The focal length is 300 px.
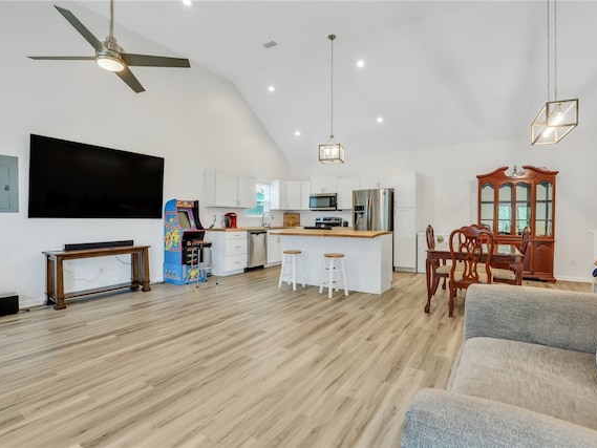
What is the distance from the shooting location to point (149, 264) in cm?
512

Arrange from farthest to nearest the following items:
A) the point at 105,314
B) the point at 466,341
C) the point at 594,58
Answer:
the point at 594,58
the point at 105,314
the point at 466,341

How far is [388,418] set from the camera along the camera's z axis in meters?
1.76

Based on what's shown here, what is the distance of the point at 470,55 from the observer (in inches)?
185

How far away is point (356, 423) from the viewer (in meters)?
1.72

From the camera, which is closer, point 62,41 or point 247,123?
point 62,41

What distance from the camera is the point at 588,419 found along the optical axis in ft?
3.32

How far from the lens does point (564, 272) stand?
18.1 ft

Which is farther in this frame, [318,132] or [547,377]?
[318,132]

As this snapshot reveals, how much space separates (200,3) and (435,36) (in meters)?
3.49

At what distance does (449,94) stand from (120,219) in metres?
6.15

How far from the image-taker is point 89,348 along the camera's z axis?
268 cm

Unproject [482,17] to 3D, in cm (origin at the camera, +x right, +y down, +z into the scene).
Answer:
(257, -290, 417)

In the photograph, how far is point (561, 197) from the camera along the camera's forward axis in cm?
551

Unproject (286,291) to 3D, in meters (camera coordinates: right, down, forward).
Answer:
(-0.18, 1.06, 4.71)

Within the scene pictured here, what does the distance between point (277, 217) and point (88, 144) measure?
4640mm

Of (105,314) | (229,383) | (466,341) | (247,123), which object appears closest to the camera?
(466,341)

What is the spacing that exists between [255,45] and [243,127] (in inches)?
86.0

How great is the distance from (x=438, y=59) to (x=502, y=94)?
1.39 meters

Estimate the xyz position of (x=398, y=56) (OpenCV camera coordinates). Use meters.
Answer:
(1.70, -2.86, 5.08)

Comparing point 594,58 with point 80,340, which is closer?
point 80,340

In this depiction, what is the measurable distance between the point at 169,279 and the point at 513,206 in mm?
6475

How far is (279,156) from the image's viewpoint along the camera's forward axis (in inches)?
329
